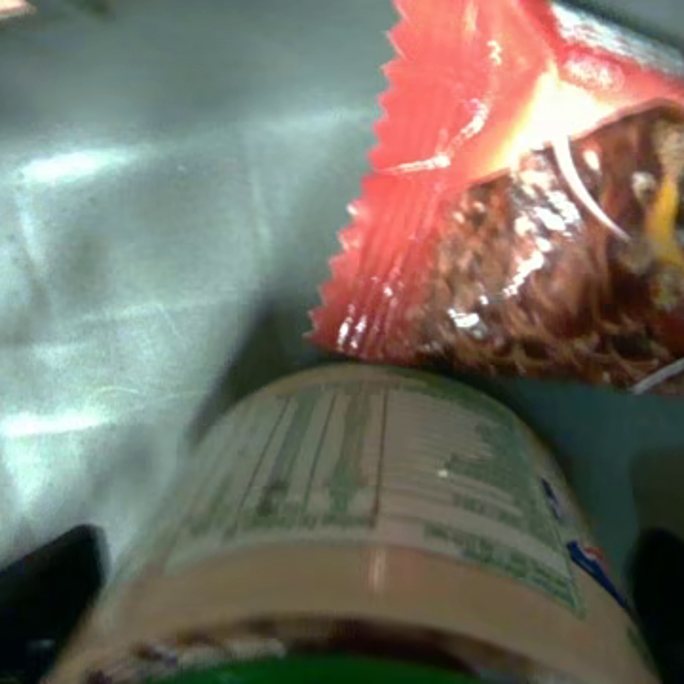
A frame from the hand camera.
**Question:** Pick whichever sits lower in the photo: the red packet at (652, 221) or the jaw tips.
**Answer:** The jaw tips.

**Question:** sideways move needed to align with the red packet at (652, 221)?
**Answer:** 1.4in to the right.

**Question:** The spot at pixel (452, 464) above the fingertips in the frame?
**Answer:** Yes.

